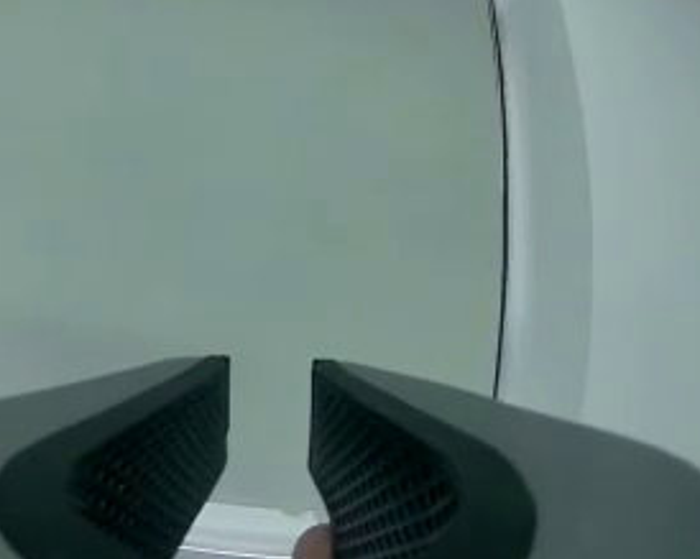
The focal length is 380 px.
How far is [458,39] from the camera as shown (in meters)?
0.816

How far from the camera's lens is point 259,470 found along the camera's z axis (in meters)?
0.692

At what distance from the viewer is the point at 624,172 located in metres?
0.681

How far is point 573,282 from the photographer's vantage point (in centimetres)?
69.2

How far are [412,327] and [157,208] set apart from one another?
53.2 cm

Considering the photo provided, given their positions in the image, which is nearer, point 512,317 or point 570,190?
point 570,190

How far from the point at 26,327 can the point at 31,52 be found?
58.4 centimetres

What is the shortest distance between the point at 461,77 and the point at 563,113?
24.8 cm

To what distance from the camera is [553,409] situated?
0.706m

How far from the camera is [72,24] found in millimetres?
559

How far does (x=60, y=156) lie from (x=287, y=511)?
0.802 metres

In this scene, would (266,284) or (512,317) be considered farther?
(512,317)

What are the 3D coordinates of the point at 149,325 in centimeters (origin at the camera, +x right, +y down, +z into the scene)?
(-34.6, 9.5, 63.2)

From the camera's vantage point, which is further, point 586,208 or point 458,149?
point 458,149

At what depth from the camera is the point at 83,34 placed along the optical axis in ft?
1.864

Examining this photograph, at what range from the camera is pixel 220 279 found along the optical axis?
0.667m

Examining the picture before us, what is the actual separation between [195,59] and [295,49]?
0.215 m

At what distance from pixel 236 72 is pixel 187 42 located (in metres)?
0.130

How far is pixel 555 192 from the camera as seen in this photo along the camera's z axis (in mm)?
736

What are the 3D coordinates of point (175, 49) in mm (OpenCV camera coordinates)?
(-349, -460, 628)

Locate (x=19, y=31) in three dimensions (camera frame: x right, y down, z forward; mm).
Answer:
(-717, -508, 520)
